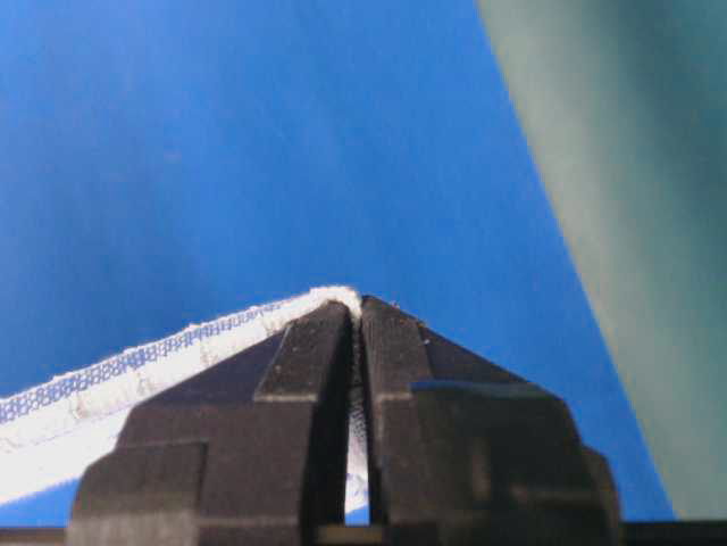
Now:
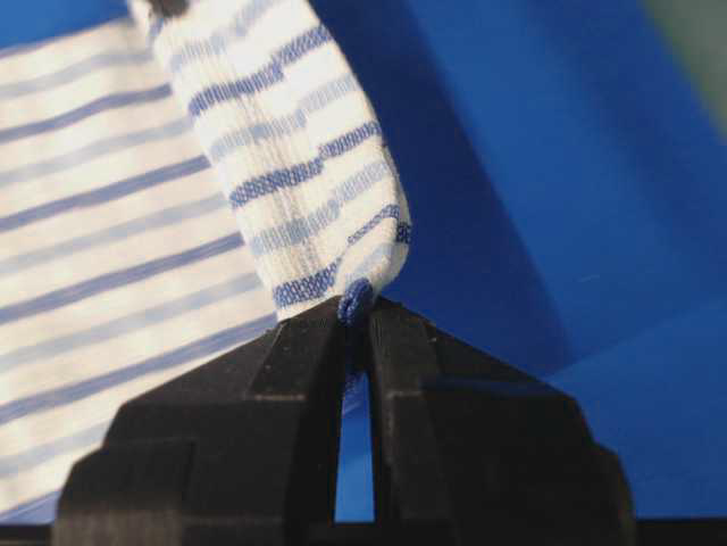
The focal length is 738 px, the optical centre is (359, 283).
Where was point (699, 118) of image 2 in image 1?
[549, 245]
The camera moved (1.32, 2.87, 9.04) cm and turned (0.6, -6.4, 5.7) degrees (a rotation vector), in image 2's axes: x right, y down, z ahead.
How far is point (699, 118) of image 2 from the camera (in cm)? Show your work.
Match in image 1: (549, 245)
Lens distortion: small
Corrected for the turn = (549, 245) rotated by (-0.6, 6.4, -5.7) degrees = (635, 228)
Shift in y = 228 - 118 = 110 px
Pixels from centre = 228 - 283 = -55 px
Depth = (focal length · move down - pixels from centre · move ahead) / shift = (738 · 2.87 - (-55) · 9.04) / 110 = (2118.06 - (-497.2)) / 110 = 2615.26 / 110 = 23.8 cm
